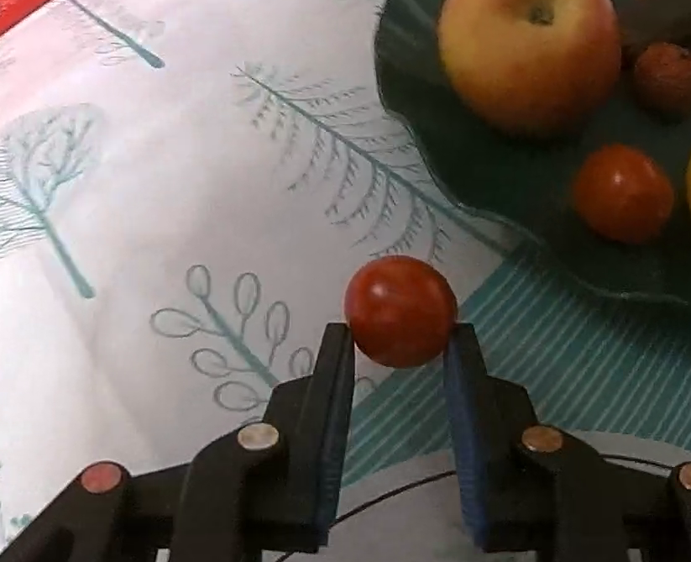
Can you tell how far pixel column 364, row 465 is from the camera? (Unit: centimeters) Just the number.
13.3

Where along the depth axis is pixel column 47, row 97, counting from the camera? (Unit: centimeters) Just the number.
22.2

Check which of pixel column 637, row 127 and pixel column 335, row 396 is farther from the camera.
pixel column 637, row 127

